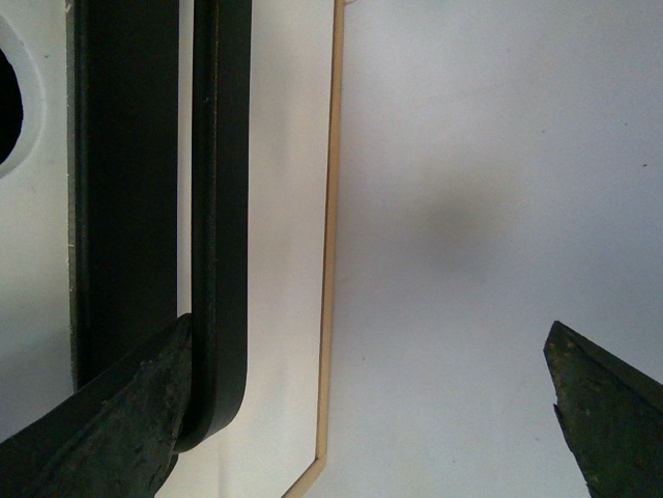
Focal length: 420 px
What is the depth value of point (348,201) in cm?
25.5 cm
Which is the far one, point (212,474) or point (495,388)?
Point (495,388)
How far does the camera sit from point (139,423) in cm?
7.5 cm
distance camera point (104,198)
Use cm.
9.8 cm
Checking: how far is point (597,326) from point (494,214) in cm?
7.4 cm
